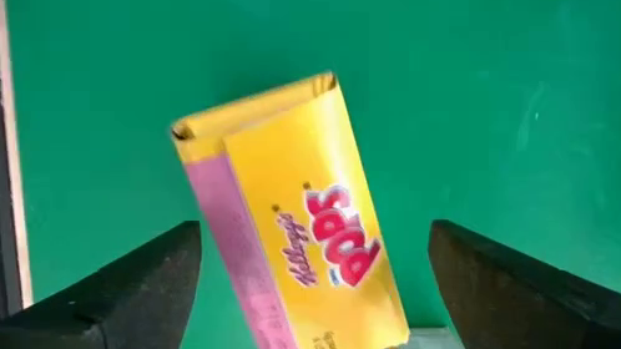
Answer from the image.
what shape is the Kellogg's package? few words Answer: Rectangular box
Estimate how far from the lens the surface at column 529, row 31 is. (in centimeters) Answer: 22.2 centimeters
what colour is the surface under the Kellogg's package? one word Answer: Green
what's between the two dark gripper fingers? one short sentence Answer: The Kellogg's Pops package is between them.
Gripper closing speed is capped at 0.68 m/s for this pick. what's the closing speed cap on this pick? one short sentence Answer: The closing speed cap is 0.68 m/s.
